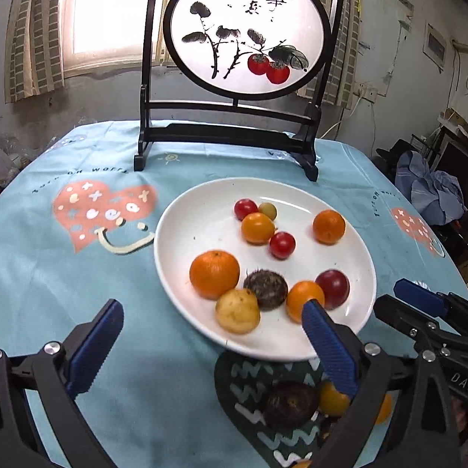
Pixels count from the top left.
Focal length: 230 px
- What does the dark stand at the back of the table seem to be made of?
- It seems to be made of dark-stained or painted wood.
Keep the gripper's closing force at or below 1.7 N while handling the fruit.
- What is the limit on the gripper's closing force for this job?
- 1.7 N
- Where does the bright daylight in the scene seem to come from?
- A window at the upper left
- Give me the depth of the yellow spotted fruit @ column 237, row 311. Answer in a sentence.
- The estimated depth of the yellow spotted fruit @ column 237, row 311 from the camera is 17 cm.
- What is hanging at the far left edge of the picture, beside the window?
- It is a patterned curtain.
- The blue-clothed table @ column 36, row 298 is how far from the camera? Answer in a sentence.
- In this image, the depth of the blue-clothed table @ column 36, row 298 is roughly 18 cm.
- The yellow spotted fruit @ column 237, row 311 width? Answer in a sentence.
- Edge to edge, the yellow spotted fruit @ column 237, row 311 spans 4 cm.
